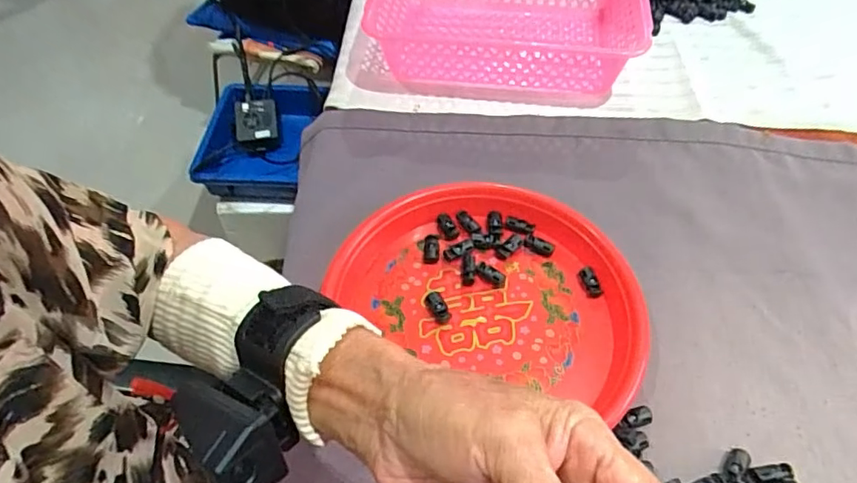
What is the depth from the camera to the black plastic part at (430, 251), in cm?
50.3
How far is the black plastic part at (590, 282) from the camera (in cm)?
48.3
